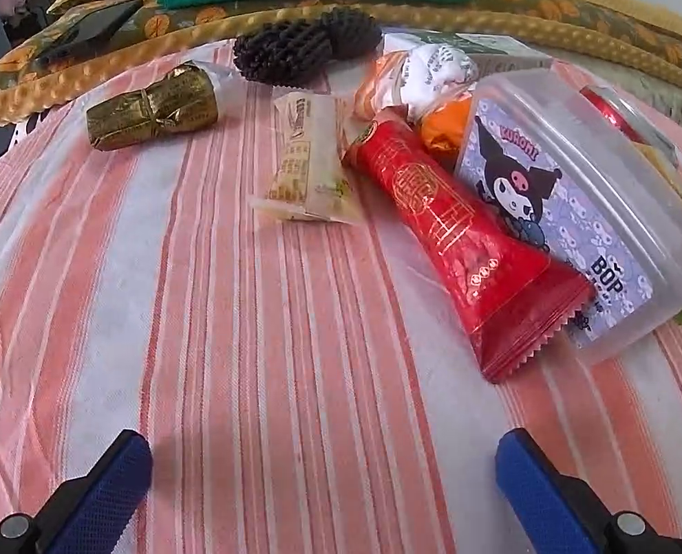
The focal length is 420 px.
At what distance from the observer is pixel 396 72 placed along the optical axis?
0.628ft

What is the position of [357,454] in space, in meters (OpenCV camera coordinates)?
(0.005, 0.049, 0.109)

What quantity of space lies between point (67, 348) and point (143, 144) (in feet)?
0.44

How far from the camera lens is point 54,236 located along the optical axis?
16.5 centimetres

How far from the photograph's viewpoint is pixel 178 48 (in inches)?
13.39

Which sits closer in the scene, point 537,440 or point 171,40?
point 537,440

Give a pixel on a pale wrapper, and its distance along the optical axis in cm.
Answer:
(310, 165), 16.3 cm

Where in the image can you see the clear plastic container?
(595,193)

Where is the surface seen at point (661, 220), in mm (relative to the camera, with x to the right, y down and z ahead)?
(88, -18, 91)

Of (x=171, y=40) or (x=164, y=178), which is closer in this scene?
(x=164, y=178)

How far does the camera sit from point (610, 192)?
0.10m

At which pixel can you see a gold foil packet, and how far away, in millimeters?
(151, 114), 204 millimeters

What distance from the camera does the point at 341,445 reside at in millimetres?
110

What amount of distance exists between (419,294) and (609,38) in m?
0.61

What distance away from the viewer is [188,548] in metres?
0.09

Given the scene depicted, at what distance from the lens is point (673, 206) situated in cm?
9.4

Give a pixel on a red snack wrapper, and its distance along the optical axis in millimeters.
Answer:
(464, 234), 129 millimeters

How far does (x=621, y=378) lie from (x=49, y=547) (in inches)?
6.86

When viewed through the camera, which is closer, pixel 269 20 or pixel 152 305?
pixel 152 305

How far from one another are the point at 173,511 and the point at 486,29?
542mm

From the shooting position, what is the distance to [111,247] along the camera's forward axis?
0.16 meters
